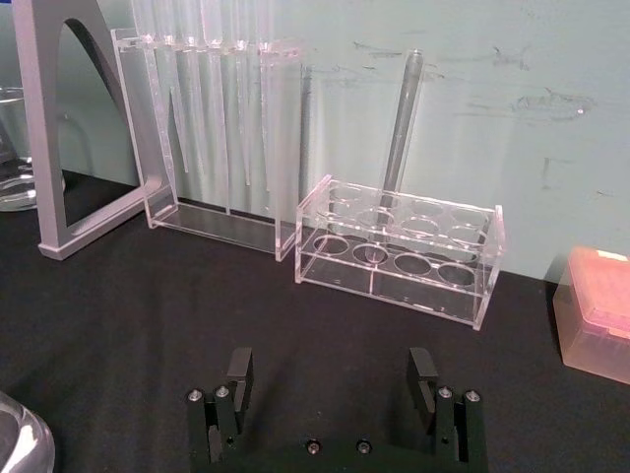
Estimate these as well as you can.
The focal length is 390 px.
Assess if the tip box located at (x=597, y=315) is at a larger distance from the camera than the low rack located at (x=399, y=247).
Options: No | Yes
No

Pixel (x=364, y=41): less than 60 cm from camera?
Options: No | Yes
Yes

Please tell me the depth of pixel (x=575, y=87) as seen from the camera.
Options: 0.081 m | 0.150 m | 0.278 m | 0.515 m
0.278 m

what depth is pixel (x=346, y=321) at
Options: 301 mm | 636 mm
301 mm

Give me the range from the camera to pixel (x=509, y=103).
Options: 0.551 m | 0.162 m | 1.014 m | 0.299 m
0.299 m

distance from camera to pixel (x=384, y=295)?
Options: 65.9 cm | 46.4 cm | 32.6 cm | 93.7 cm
32.6 cm

